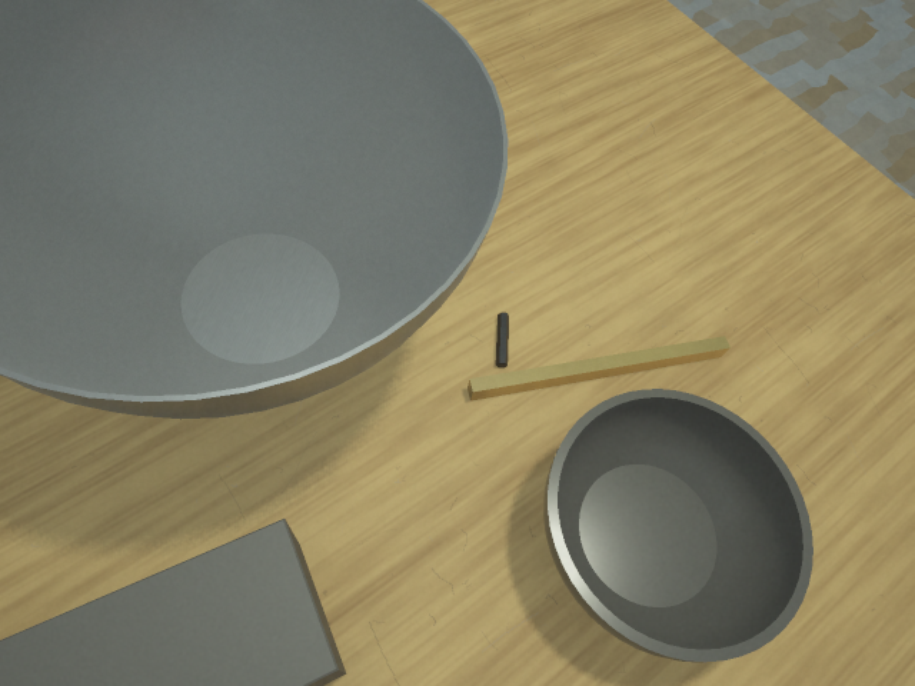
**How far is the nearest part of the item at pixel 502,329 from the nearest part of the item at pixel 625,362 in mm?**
8

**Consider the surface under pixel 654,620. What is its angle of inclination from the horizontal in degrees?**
44

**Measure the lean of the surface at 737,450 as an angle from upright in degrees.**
13

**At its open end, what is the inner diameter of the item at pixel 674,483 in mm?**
117

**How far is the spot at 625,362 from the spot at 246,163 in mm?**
260

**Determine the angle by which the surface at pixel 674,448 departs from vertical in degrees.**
42

